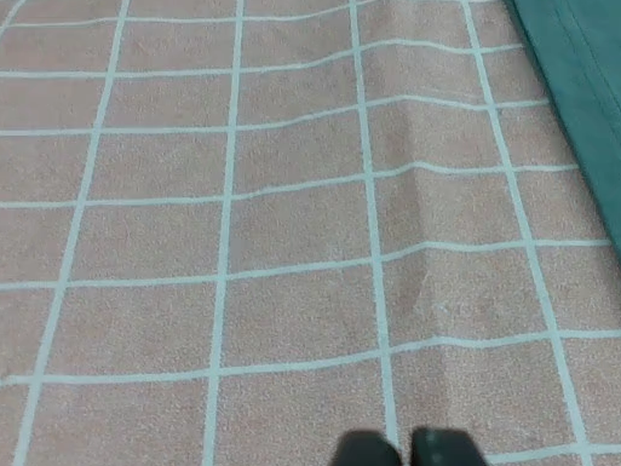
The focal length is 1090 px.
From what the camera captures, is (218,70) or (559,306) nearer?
(559,306)

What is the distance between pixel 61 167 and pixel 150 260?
6.6 centimetres

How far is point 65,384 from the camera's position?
12.25 inches

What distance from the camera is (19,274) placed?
0.349 meters

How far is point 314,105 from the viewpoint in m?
0.402

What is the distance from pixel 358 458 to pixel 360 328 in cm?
20.5

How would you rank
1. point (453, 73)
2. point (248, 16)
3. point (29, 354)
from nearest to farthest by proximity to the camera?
point (29, 354)
point (453, 73)
point (248, 16)

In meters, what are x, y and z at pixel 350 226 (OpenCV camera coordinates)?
(0.013, -0.002, 0.347)

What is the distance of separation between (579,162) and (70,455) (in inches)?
7.29

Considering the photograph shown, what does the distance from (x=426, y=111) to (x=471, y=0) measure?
0.084 meters

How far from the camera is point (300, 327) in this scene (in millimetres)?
317

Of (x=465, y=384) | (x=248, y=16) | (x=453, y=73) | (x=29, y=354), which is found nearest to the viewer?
(x=465, y=384)

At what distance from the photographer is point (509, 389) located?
28.8 cm

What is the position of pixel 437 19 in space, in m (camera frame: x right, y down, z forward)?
(0.051, -0.086, 0.438)

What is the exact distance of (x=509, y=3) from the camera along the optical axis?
44.5cm

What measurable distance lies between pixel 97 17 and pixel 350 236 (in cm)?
19.0

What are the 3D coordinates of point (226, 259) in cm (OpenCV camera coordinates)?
(-2.6, 0.8, 34.3)

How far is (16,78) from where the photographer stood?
0.442 metres

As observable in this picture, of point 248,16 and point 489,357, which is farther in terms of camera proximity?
point 248,16

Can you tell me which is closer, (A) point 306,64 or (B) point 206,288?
(B) point 206,288

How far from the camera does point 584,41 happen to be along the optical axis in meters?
0.415

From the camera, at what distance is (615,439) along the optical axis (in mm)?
271

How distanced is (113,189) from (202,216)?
37 mm
